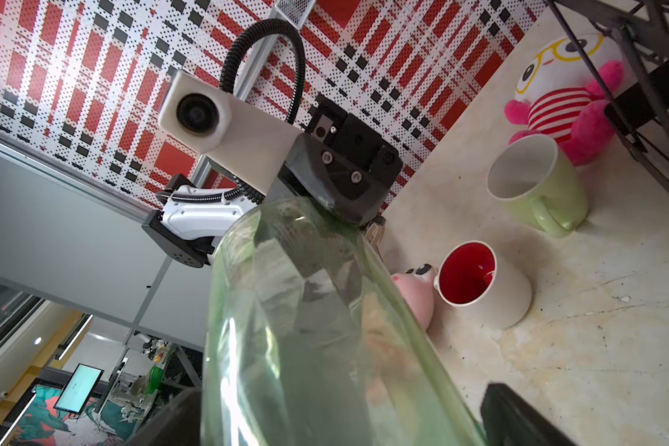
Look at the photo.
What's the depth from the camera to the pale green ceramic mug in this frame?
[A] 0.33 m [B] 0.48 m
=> [A] 0.33 m
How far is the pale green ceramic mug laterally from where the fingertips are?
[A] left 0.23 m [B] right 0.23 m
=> [B] right 0.23 m
